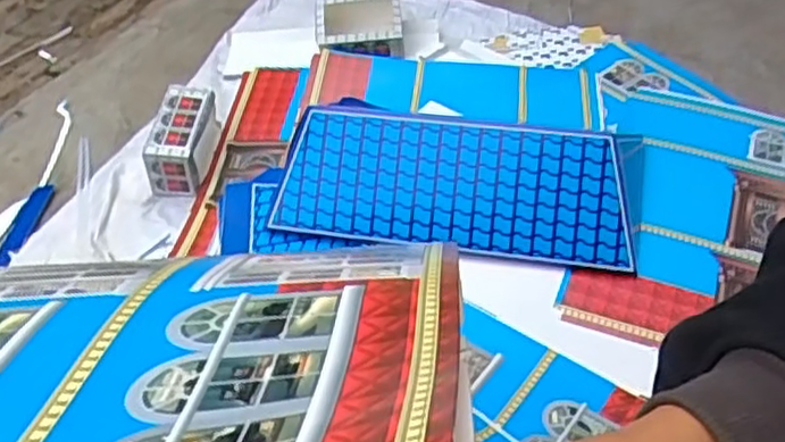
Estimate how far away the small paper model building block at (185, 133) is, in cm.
122.1
